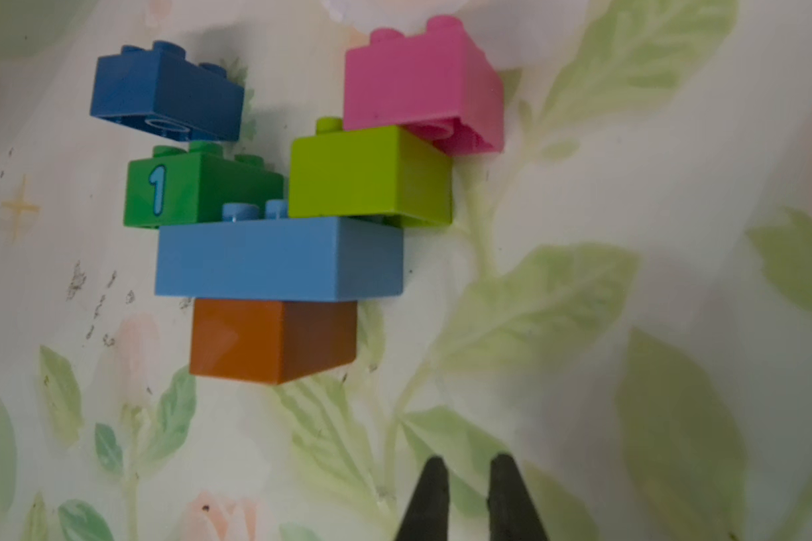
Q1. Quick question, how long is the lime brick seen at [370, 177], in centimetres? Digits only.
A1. 4.2

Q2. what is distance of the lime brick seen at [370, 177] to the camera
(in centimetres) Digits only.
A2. 10.6

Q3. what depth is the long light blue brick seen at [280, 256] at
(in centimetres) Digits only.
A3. 11.1

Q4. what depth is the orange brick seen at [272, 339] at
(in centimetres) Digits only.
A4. 11.2

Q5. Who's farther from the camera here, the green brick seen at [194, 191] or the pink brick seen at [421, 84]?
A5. green brick

